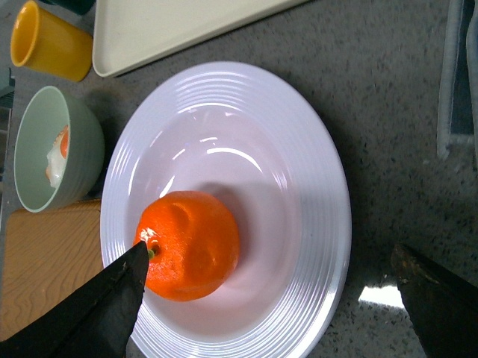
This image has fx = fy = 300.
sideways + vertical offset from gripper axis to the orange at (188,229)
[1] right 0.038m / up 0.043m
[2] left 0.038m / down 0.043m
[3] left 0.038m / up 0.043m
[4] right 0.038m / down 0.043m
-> [2]
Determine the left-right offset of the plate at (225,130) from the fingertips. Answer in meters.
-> left 0.019m
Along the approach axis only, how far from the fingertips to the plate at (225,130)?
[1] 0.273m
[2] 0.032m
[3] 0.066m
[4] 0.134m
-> [4]
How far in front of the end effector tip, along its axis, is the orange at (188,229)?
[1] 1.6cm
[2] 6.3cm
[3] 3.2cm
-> [2]
